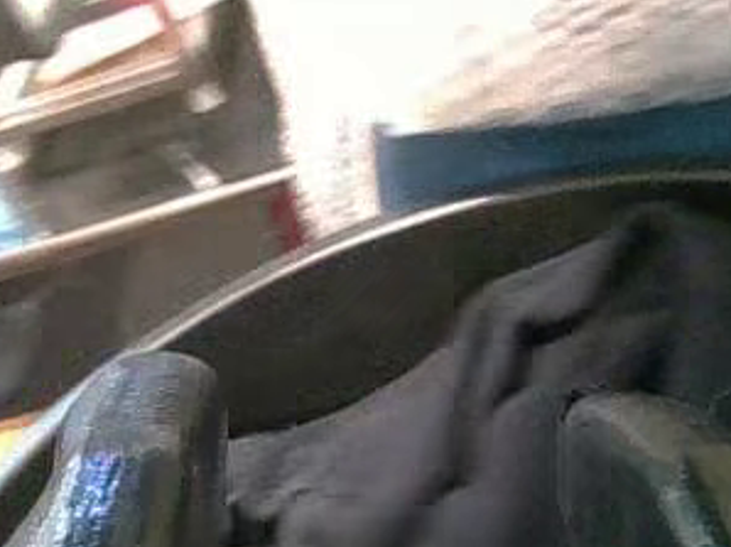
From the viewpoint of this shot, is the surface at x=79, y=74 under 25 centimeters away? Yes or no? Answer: no
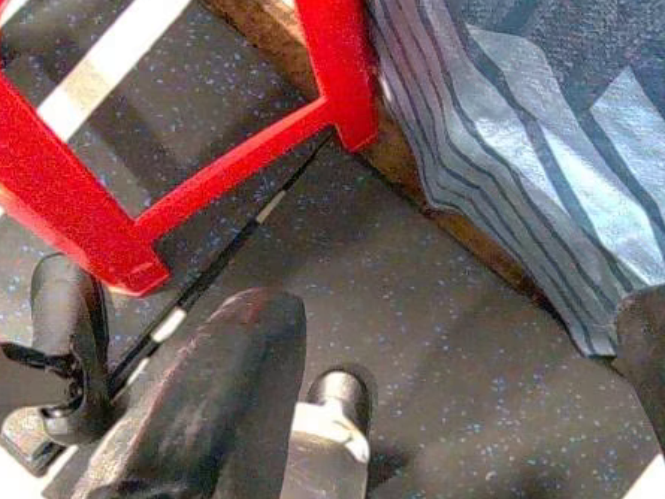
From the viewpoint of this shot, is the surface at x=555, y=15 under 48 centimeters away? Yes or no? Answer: yes
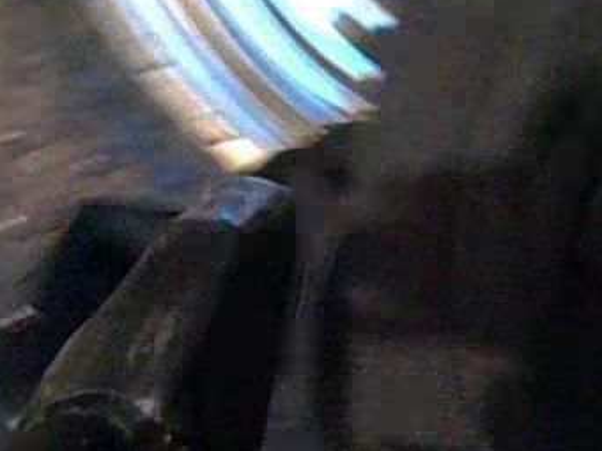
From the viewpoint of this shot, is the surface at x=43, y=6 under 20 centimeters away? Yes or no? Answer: no
